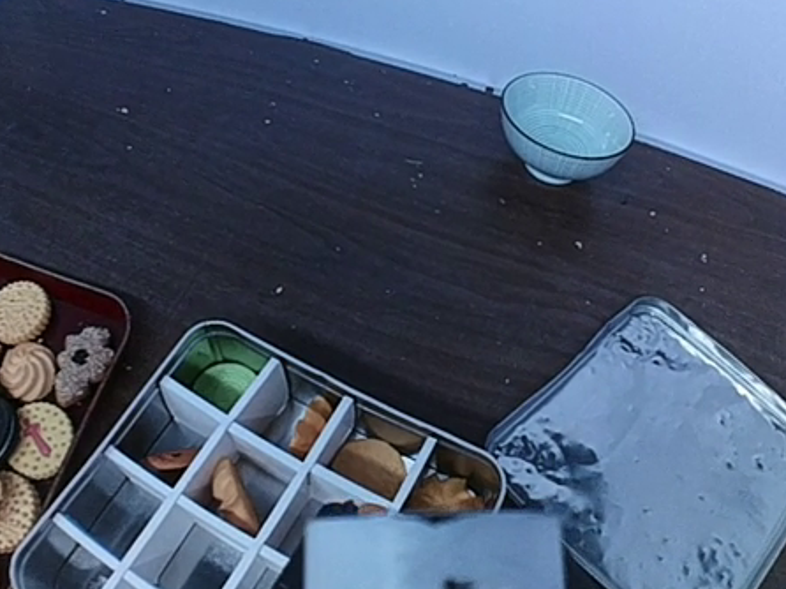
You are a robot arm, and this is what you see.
**Question:** Which direction, right or left, would you tug the lid to get it nearer the middle of the image?
**Answer:** left

**Question:** After flipping this image so top swaps with bottom, is the lid on the right or left?
**Answer:** right

**Question:** To get the tray at [129, 556] out of the picture by the shortest sideways route, do I slide it right or left?
**Answer:** left

